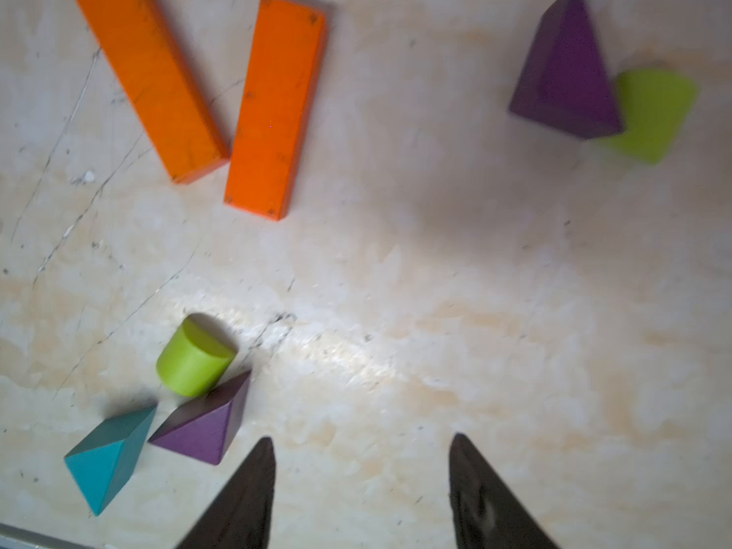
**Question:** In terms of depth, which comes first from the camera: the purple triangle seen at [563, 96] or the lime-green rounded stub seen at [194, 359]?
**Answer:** the purple triangle

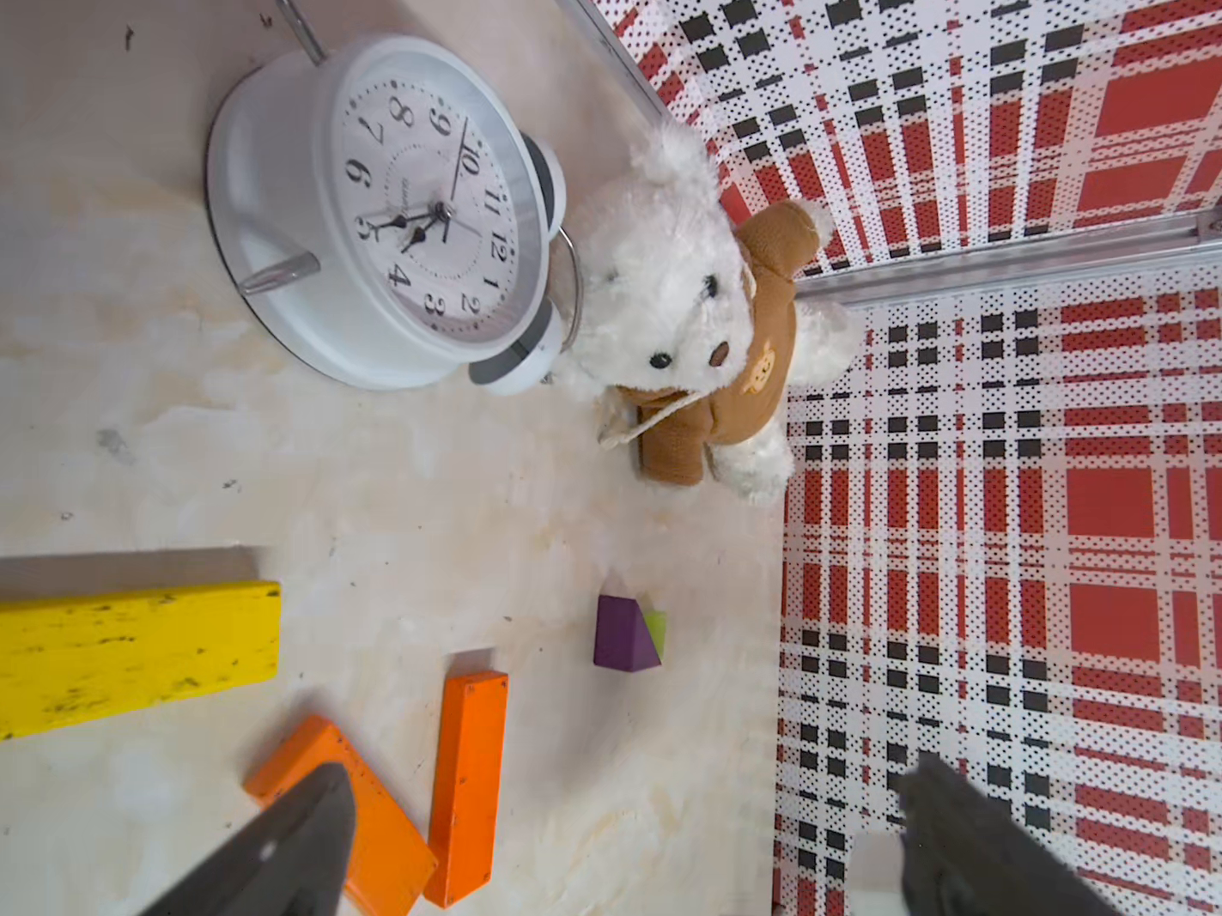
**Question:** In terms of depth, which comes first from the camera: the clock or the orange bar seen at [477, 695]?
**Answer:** the clock

